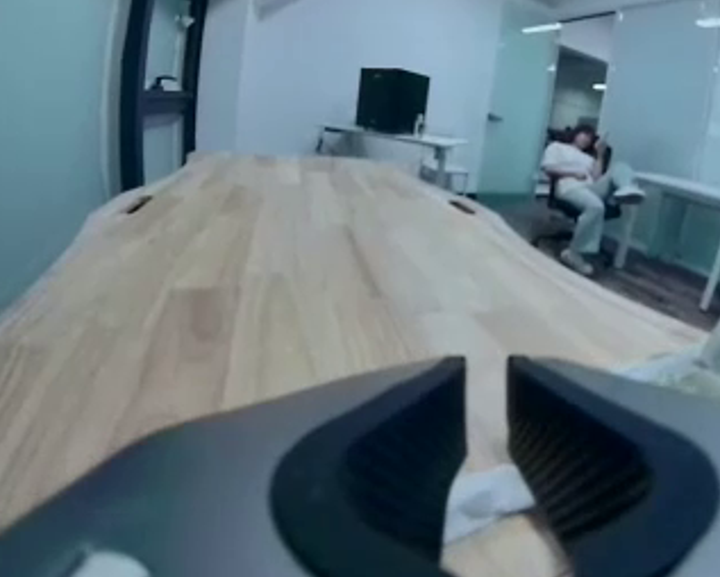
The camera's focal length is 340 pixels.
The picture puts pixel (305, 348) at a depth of 12.8 in.
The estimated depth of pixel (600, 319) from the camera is 13.4 in.
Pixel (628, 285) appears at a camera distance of 76.2 in.
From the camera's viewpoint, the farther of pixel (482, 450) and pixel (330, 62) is pixel (330, 62).
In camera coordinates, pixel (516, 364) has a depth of 4.1 in.
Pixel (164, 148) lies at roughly 72.4 in from the camera.
